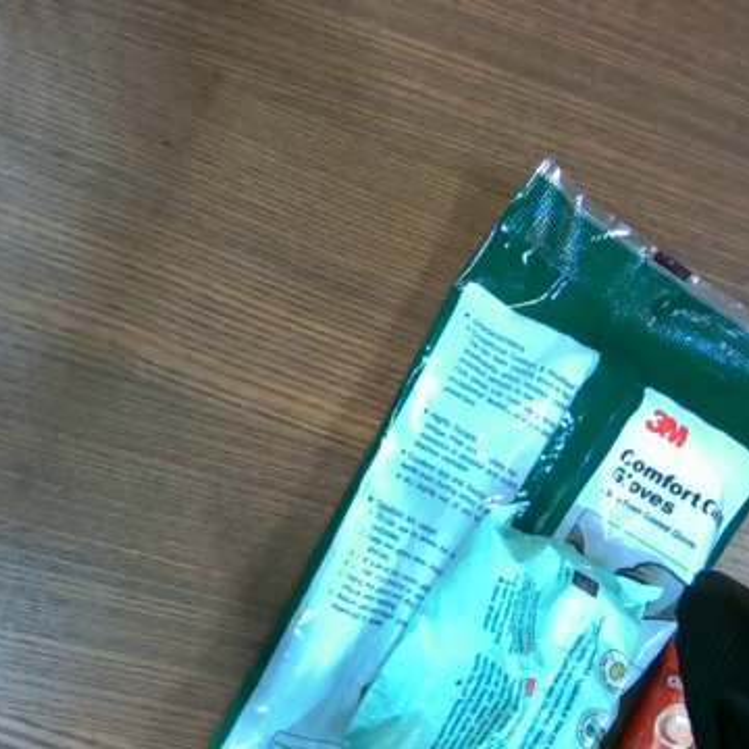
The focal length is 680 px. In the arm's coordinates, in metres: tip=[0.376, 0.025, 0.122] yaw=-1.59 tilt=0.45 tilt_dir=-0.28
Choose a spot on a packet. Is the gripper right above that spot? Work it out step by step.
Packet: at (554, 519)
Spot straight below the gripper: (274, 465)
Gap right in the picture ≈ 0.095 m
Gap up in the picture ≈ -0.018 m
Picture right, in the arm's axes = (cos(yaw), sin(yaw)) = (cos(-1.59), sin(-1.59)) = (-0.019, -1.000)
Picture up, in the arm's axes = (-sin(yaw), cos(yaw)) = (1.000, -0.019)
Move = gap right × picture right + gap up × picture up = 0.095 × (-0.019, -1.000) + (-0.018) × (1.000, -0.019) = (-0.020, -0.095) m
Target = tip + move = (0.376, 0.025) + (-0.020, -0.095) = (0.356, -0.070) m
Distance to move = √((-0.020)² + (-0.095)²) = 0.097 m
Lined up (within 0.02 m)? 0.097 ≥ 0.02, so no
